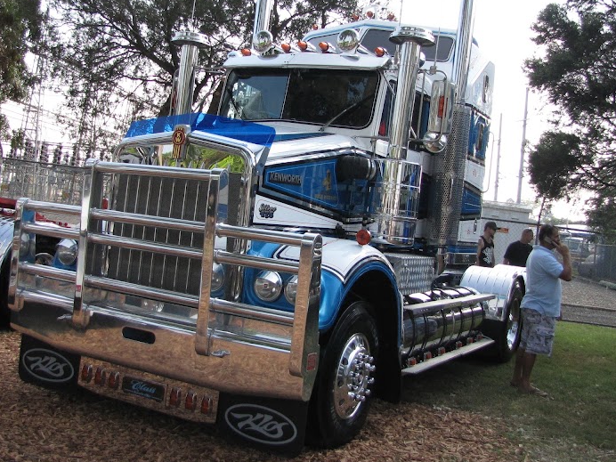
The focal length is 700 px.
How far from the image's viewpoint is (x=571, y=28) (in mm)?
20462

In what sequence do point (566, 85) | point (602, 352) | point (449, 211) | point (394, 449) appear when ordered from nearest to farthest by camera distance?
point (394, 449)
point (449, 211)
point (602, 352)
point (566, 85)

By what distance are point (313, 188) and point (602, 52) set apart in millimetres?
17458

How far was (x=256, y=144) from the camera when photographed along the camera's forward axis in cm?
492

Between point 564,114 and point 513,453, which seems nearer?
point 513,453

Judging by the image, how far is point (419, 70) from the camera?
6003 millimetres

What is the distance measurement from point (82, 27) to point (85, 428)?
65.3 ft

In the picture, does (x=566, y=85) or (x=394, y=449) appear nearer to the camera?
(x=394, y=449)

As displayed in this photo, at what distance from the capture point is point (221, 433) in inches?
165

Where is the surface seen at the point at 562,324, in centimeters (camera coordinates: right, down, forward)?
(472, 173, 1301)

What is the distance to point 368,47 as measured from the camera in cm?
795

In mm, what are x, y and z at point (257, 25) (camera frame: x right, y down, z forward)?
(-559, -2285, 7728)

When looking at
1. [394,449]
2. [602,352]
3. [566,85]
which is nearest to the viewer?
[394,449]

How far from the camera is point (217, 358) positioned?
3840mm

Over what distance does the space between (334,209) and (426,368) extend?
1499mm

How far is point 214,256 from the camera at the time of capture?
3822 millimetres

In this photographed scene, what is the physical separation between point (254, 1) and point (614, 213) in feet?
90.0

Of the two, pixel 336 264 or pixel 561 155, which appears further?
pixel 561 155

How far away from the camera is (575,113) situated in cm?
2072

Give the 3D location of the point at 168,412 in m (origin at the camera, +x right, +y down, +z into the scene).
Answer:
(-0.83, 1.08, 4.21)

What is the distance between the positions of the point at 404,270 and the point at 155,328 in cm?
257

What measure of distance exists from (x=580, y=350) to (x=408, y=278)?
5148mm

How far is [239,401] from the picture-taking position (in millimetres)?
4116
